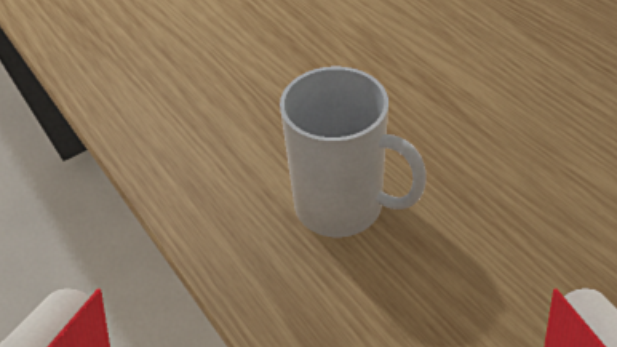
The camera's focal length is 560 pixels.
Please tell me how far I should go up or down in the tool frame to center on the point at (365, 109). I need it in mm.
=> Up 3mm
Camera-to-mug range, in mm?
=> Approximately 395mm
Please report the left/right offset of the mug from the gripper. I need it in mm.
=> Right 9mm
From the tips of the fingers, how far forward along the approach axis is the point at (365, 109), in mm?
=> Approximately 326mm
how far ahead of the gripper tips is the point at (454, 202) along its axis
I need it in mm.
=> Approximately 345mm
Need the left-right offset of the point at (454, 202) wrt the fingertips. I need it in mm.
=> Right 108mm
